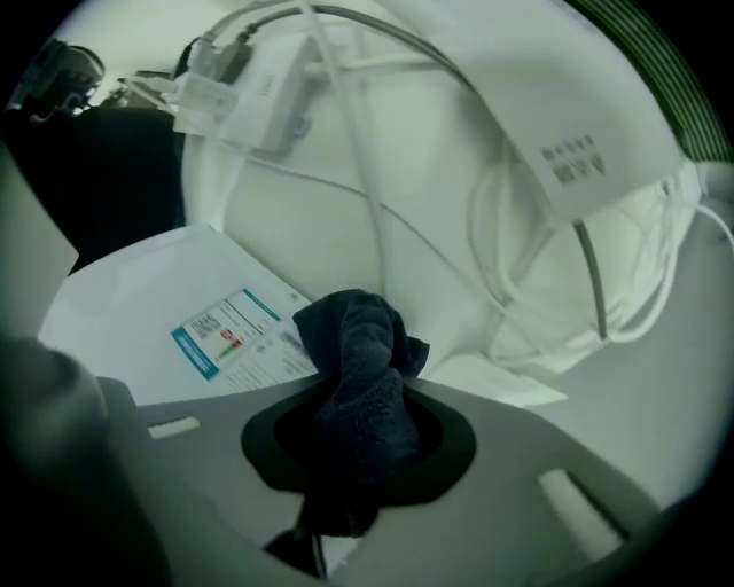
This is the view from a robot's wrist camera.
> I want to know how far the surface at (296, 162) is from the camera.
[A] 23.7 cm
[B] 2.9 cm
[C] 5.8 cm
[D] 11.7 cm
D
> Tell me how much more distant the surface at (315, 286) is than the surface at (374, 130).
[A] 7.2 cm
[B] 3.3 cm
A
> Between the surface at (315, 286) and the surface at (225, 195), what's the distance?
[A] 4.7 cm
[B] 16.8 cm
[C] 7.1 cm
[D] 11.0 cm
B
